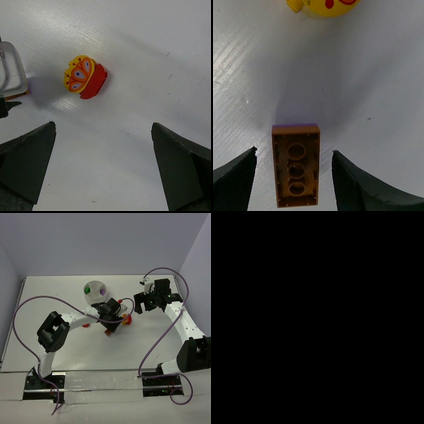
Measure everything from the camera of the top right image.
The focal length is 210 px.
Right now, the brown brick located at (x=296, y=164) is 1 cm from the gripper tips.
